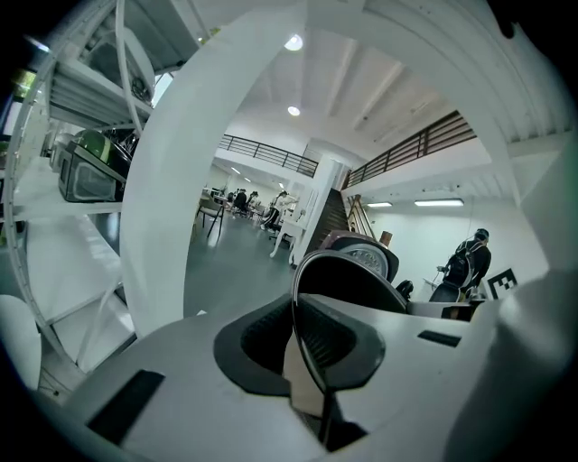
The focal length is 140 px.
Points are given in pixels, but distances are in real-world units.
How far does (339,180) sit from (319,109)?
3.170 m

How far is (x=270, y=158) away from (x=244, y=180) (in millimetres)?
1521

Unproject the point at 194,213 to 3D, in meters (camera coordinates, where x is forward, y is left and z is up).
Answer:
(0.554, 0.460, 0.073)

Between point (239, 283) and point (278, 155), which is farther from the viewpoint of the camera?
point (278, 155)

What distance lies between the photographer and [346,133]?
16.614ft

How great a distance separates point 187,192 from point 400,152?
13.947 feet

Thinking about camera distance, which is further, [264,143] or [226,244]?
[264,143]

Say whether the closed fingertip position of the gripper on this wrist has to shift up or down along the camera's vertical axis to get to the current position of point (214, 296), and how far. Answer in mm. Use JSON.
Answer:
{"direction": "down", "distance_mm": 658}

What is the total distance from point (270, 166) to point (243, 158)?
127.8cm

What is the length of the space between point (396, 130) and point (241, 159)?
6.254 metres

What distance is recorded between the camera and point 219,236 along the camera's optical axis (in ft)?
8.680

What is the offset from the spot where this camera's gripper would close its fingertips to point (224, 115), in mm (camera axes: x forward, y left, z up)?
(344, 307, 548)

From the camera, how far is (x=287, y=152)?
17.927 feet

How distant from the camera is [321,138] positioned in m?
5.275

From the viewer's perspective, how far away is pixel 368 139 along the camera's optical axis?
5077mm

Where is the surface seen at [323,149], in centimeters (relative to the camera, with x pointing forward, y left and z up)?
(555.4, -138.8, 360.2)

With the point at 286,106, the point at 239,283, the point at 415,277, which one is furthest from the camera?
the point at 286,106

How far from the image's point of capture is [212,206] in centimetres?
219.3

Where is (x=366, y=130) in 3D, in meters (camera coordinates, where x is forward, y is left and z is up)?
(4.560, -3.068, 4.145)

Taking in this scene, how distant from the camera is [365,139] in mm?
5098

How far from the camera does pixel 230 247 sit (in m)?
2.415

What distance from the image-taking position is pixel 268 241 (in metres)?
3.540

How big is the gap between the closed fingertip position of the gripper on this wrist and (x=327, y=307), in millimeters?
32

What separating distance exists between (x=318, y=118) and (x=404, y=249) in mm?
5903

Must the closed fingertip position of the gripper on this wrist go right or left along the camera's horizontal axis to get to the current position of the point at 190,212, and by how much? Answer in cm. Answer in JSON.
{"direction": "left", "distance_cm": 46.6}

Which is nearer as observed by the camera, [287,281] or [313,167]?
[287,281]

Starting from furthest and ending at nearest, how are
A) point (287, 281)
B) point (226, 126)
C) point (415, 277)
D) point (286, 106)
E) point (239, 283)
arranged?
point (286, 106) → point (415, 277) → point (287, 281) → point (239, 283) → point (226, 126)
